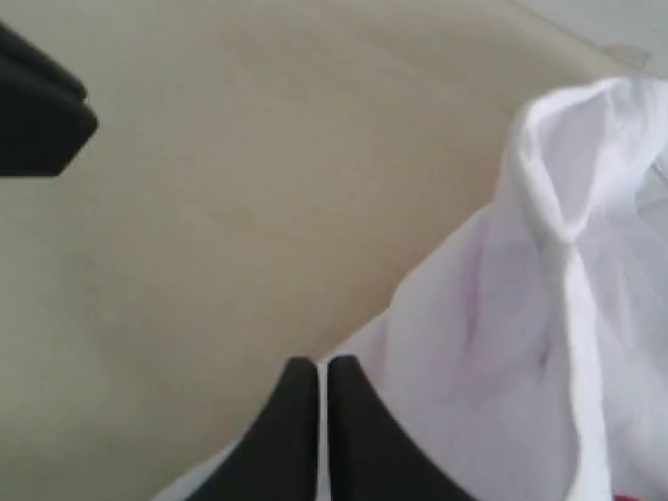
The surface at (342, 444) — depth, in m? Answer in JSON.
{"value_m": 0.092}

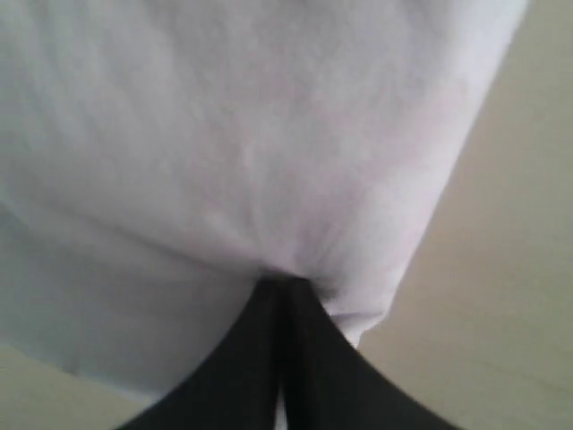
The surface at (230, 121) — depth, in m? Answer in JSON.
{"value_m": 0.127}

